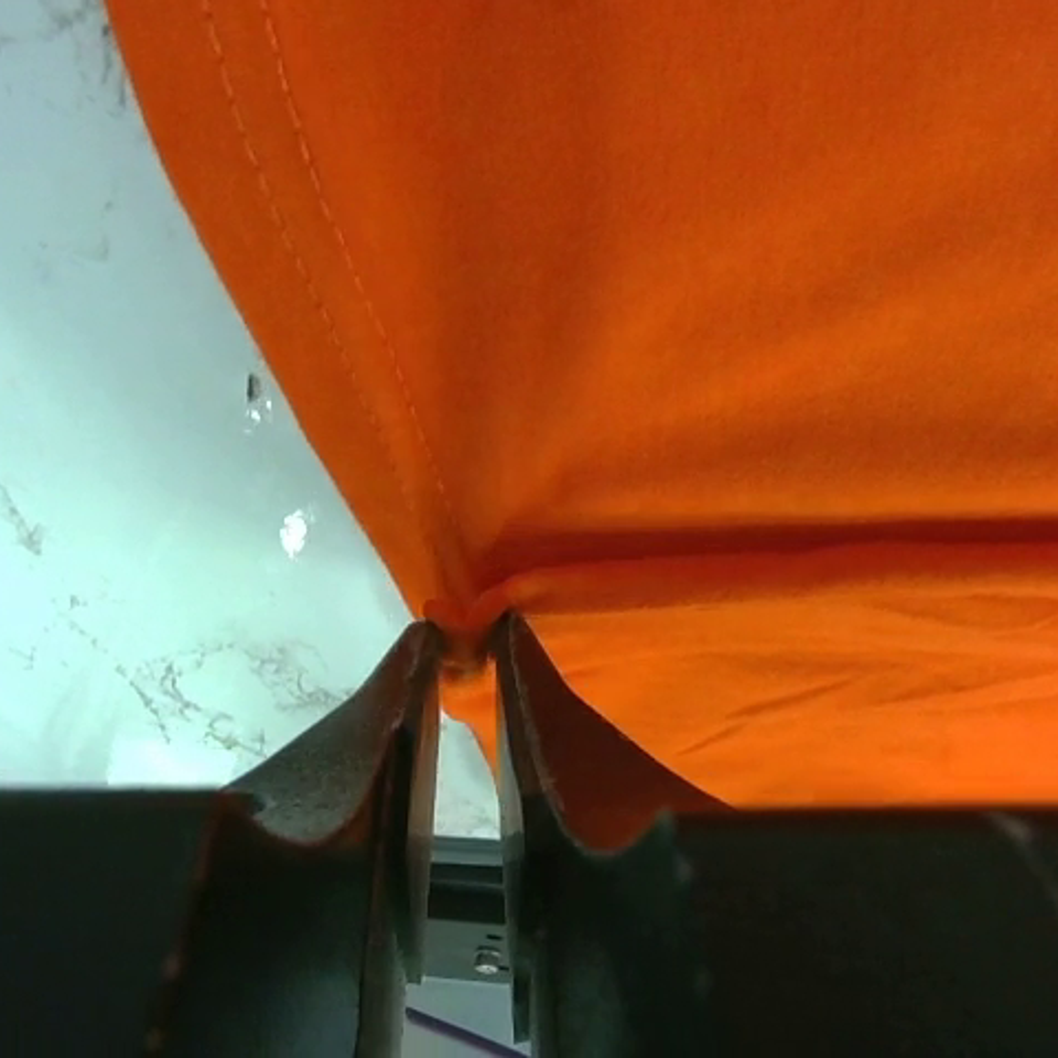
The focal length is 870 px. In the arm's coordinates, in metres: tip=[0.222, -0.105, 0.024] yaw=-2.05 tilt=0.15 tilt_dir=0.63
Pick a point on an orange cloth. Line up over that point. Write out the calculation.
Orange cloth: at (717, 336)
Spot straight below the gripper: (467, 621)
Offset right in the image ≈ 0.032 m
Offset up in the image ≈ 0.057 m
Image right, in the arm's axes = (cos(yaw), sin(yaw)) = (cos(-2.05), sin(-2.05)) = (-0.461, -0.887)
Image up, in the arm's axes = (-sin(yaw), cos(yaw)) = (0.887, -0.461)
Move = offset right × image right + offset up × image up = 0.032 × (-0.461, -0.887) + 0.057 × (0.887, -0.461) = (0.036, -0.055) m
Target = tip + move = (0.222, -0.105) + (0.036, -0.055) = (0.258, -0.160) m
Distance to move = √(0.036² + (-0.055)²) = 0.066 m
Already lined up (within 0.02 m)? 0.066 ≥ 0.02, so no
